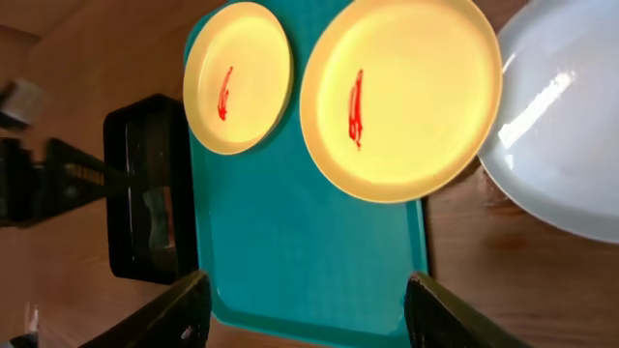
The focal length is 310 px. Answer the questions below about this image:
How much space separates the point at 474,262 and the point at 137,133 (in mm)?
533

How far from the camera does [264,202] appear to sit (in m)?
0.39

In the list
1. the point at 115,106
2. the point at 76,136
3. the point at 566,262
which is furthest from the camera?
the point at 76,136

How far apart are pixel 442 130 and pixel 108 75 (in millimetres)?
624

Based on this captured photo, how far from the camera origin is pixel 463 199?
267mm

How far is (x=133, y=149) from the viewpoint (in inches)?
21.46

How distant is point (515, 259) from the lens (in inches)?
9.68

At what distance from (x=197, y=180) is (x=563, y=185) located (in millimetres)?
401

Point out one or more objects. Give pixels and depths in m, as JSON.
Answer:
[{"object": "blue plate", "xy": [571, 126], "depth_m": 0.226}]

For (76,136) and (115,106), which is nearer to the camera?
(115,106)

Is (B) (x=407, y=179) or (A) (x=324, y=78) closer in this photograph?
(B) (x=407, y=179)

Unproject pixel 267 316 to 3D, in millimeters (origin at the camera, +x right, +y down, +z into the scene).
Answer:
(-48, 176, 382)

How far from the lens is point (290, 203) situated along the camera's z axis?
36.4 cm

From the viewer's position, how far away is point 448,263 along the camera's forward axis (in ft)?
0.90

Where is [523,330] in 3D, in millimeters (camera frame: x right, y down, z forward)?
(170, 123, 243)

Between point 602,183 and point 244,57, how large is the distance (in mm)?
373

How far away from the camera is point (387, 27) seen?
29.1 cm

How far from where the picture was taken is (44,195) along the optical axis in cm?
25.5
